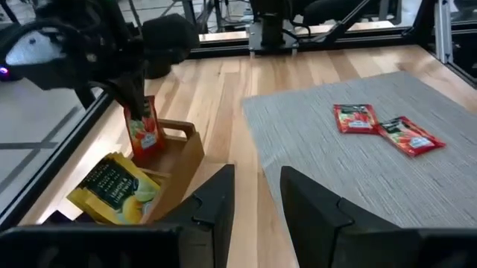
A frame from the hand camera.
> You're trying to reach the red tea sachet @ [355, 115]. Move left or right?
Right, I think.
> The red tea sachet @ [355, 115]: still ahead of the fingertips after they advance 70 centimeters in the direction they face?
no
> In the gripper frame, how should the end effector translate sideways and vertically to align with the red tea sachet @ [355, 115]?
Shift 18.6 centimeters right and 5.2 centimeters down.
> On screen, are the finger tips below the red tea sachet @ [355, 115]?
Yes.
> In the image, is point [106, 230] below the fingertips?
Yes.
